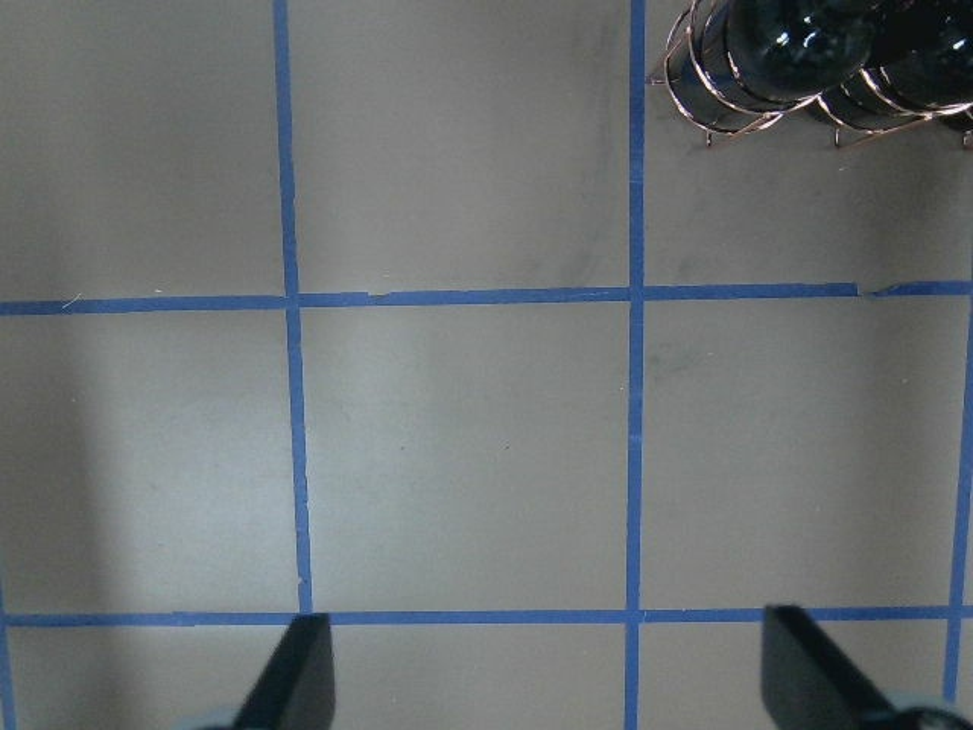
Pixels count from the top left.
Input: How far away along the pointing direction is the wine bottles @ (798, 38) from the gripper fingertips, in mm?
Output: 166mm or so.
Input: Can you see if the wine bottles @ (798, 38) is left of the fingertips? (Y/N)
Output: N
